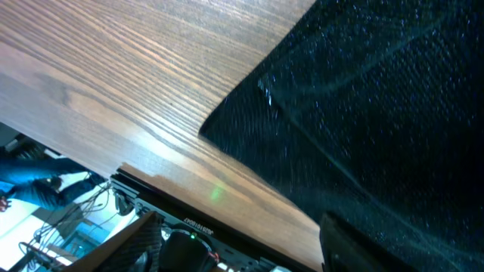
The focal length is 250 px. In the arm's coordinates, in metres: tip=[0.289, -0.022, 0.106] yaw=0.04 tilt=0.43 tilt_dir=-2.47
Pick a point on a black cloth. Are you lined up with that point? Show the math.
Black cloth: at (350, 120)
Spot straight below the gripper: (296, 90)
Offset right in the image ≈ 0.040 m
Offset up in the image ≈ -0.015 m
Image right, in the arm's axes = (cos(yaw), sin(yaw)) = (cos(0.04), sin(0.04)) = (0.999, 0.040)
Image up, in the arm's axes = (-sin(yaw), cos(yaw)) = (-0.040, 0.999)
Move = offset right × image right + offset up × image up = 0.040 × (0.999, 0.040) + (-0.015) × (-0.040, 0.999) = (0.041, -0.013) m
Goal = tip + move = (0.289, -0.022) + (0.041, -0.013) = (0.330, -0.035) m
Distance to move = √(0.041² + (-0.013)²) = 0.043 m
Lined up (within 0.02 m)? 0.043 ≥ 0.02, so no
